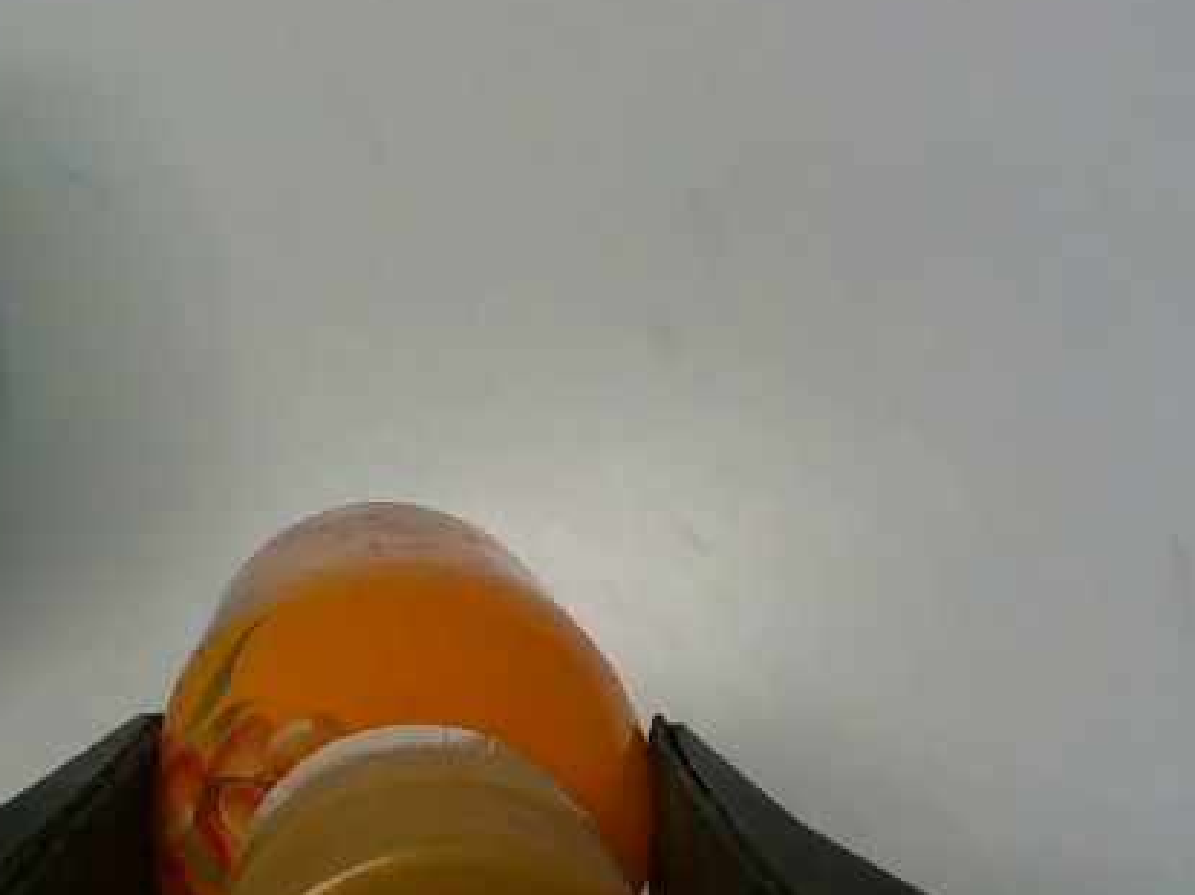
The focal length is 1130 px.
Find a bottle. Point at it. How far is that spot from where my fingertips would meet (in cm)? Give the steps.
Where the fingertips would meet: at (414, 746), depth ≈ 14.9 cm
Bottle: at (408, 792), depth ≈ 9.8 cm
Ahead = object depth - fingertip depth = 9.8 - 14.9 = -5.1 cm
Right of the fingertips ≈ 0.2 cm
Down from the fingertips ≈ -0.2 cm
Total distance = √(ahead² + right² + down²) = √((-5.1)² + 0.2² + (-0.2)²) = 5.1 cm
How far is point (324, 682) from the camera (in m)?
0.12
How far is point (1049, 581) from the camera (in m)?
0.33
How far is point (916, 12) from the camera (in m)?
0.35
